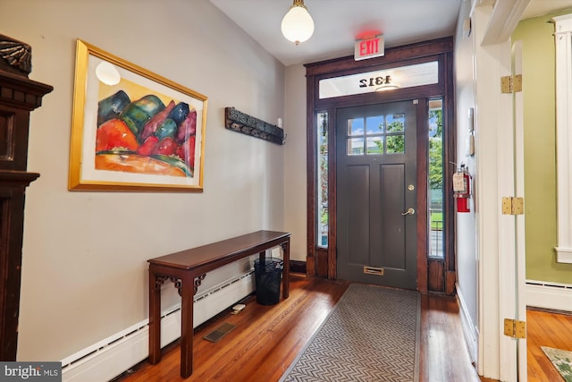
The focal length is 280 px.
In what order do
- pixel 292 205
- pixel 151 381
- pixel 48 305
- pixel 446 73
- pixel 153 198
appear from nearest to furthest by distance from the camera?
pixel 48 305 < pixel 151 381 < pixel 153 198 < pixel 446 73 < pixel 292 205

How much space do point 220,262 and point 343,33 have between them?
2.71 metres

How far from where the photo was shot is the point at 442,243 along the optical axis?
3.21m

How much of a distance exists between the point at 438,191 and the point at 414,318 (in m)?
1.46

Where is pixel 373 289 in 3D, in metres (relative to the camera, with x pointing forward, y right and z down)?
(3.31, 1.03, 1.17)

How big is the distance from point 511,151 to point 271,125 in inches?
94.9

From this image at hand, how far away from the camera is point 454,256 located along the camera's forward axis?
3.13m

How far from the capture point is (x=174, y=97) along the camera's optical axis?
7.02ft

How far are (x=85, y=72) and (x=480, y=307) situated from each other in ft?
9.06

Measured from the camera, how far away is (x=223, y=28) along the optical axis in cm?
271

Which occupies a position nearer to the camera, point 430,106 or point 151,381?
point 151,381

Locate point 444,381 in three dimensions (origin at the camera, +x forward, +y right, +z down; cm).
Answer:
(172, 98, 117)

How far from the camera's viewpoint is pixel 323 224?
3789mm

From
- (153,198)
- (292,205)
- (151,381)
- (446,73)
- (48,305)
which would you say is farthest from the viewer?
(292,205)

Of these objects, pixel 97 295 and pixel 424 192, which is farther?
pixel 424 192

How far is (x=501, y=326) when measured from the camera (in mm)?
1729

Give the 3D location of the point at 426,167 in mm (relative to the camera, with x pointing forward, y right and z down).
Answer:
(3227, 1629, -269)

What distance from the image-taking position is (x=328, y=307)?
2812 millimetres

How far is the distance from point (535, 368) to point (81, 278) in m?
2.90

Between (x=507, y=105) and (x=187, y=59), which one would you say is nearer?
(x=507, y=105)

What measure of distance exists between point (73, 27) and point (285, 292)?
274cm

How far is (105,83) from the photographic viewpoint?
1667 mm

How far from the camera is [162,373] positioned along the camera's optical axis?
1.78 metres
